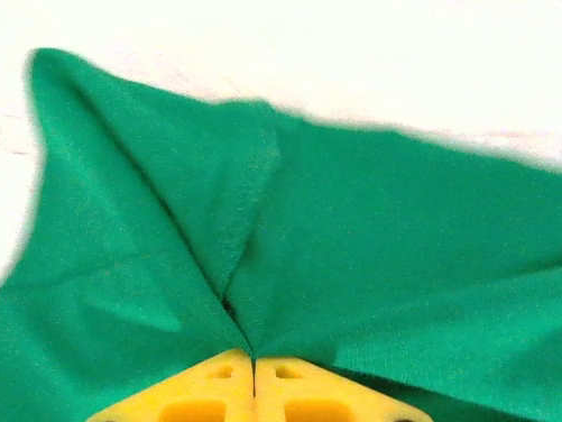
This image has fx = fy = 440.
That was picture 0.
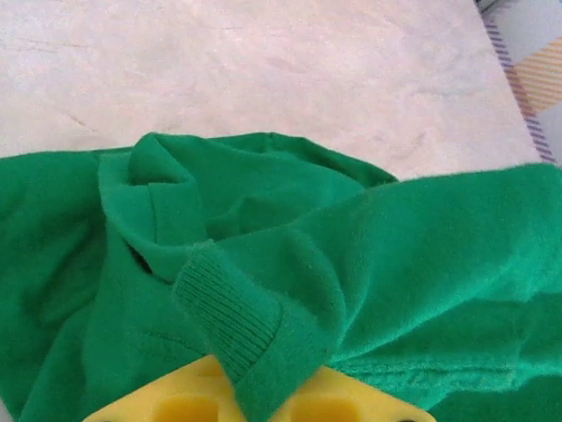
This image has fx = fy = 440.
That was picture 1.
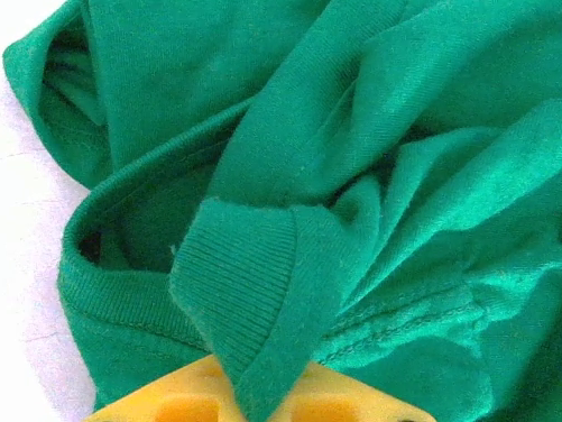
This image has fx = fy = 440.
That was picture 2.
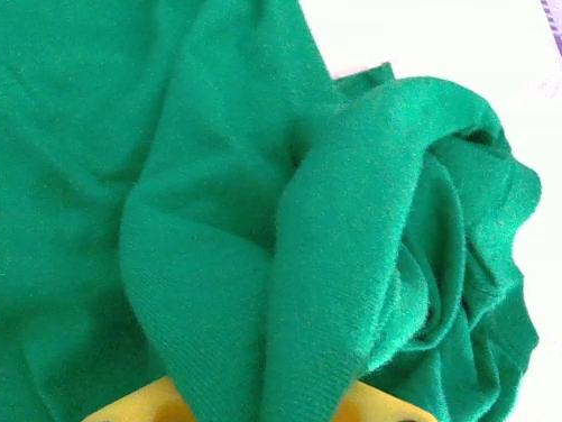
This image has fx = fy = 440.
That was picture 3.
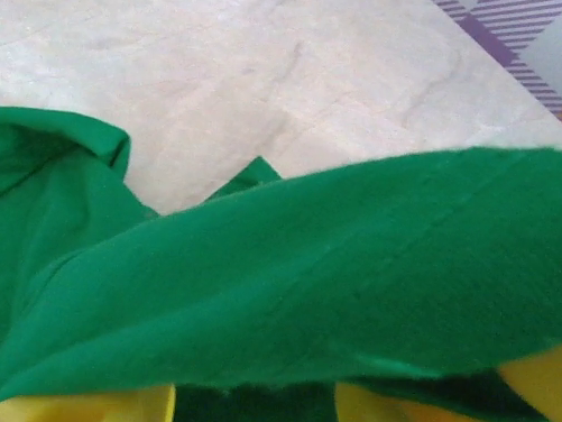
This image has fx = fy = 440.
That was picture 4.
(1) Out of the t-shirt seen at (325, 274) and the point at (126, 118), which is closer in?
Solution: The closer one is the t-shirt seen at (325, 274).
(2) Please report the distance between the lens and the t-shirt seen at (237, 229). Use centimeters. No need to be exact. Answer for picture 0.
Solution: Looks like 14 centimeters.
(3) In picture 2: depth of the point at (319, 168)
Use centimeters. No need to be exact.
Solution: It's about 11 centimeters away.
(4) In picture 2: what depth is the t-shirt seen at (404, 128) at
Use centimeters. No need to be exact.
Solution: Somewhere near 11 centimeters.
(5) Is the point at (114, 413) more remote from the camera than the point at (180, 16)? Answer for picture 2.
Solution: no
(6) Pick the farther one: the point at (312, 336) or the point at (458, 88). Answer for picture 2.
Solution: The point at (458, 88) is deeper.
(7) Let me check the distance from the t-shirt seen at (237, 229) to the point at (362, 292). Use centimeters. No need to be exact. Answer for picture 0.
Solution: I get 4 centimeters.
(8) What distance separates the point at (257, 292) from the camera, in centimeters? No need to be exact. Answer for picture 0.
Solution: I'd say 14 centimeters.
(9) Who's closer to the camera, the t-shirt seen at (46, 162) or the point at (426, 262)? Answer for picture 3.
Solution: Going with the t-shirt seen at (46, 162).
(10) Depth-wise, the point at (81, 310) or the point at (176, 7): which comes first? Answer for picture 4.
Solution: The point at (81, 310), by the look of it.
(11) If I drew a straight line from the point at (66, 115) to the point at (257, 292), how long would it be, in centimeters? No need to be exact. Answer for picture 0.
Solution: Estimated: 9 centimeters.
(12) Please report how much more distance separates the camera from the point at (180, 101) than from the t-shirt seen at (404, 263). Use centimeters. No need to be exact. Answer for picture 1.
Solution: Depth difference is 22 centimeters.
